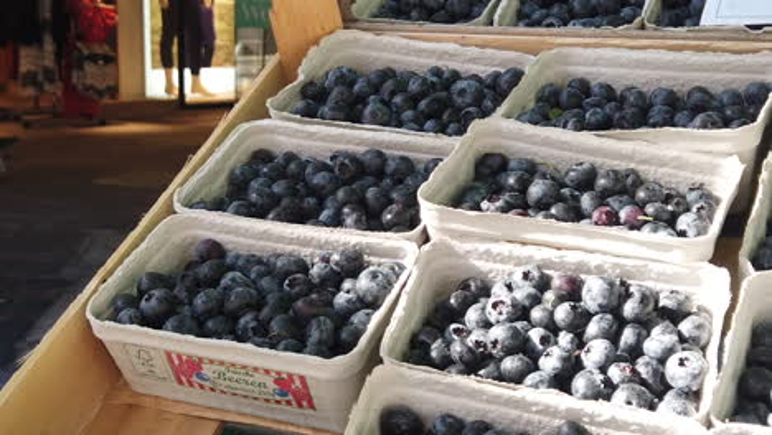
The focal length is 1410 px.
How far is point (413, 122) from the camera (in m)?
0.869
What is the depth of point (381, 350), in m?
0.685
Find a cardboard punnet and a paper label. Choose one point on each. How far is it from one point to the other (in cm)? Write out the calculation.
Cardboard punnet: at (510, 256), depth ≈ 73.7 cm
Paper label: at (241, 381), depth ≈ 70.5 cm
Offset across the image ≈ 15.1 cm
Depth offset = 73.7 − 70.5 = 3.2 cm
Straight-line distance = √(offset across the image² + depth offset²) = √(15.1² + 3.2²) = 15.4 cm
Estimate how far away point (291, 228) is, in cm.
78.3
